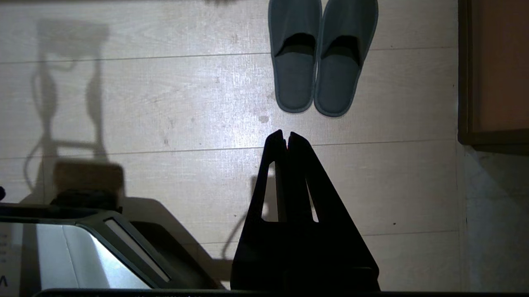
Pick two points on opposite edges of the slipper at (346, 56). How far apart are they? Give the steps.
Real size ≈ 9.6 cm
Endpoints: (318, 49), (364, 61)
Size in the image = √((364 − 318)² + (61 − 49)²) = 48 px
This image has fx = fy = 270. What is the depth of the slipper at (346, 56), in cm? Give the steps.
Depth = focal length × real size / size in the image = 270 × 9.6 / 48 = 54.0 cm
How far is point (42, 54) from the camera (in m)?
0.549
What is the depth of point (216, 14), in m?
0.555
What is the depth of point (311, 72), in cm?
54.9
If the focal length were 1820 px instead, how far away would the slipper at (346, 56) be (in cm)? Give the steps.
Depth = focal length × real size / size in the image = 1820 × 9.6 / 48 = 364.0 cm
